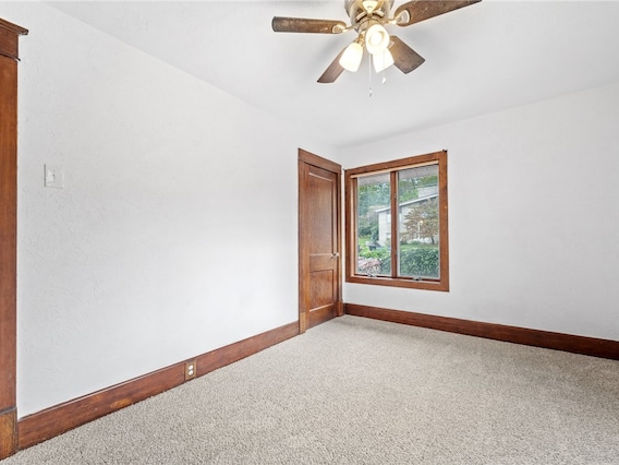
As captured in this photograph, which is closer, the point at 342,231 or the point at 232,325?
the point at 232,325

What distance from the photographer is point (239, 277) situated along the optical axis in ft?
9.41

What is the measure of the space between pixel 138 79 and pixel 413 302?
12.3ft

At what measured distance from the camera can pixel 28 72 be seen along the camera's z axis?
1.62 m

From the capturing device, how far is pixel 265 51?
219 centimetres

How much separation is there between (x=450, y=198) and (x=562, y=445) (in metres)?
2.60

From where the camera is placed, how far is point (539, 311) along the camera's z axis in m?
3.17

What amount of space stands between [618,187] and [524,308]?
54.9 inches

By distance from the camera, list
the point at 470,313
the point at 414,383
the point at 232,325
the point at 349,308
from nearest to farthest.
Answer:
the point at 414,383, the point at 232,325, the point at 470,313, the point at 349,308

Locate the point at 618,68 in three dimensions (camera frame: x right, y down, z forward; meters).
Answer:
(2.56, -1.36, 2.59)

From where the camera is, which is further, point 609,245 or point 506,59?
point 609,245

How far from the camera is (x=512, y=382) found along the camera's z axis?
7.80ft

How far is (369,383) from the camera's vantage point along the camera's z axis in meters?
2.34

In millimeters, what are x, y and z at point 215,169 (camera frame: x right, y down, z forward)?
(-849, -561, 2649)

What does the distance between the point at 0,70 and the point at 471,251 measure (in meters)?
4.21

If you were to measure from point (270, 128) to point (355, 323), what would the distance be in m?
2.69

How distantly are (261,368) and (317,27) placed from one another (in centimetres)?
255

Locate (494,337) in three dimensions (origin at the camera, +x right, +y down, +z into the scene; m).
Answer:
(2.03, 1.16, 3.38)

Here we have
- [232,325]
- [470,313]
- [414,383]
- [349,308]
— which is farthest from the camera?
[349,308]

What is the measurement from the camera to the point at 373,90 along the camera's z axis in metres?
2.81

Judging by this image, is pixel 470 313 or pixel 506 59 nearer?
pixel 506 59

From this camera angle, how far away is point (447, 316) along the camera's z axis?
369 centimetres

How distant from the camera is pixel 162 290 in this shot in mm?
2219
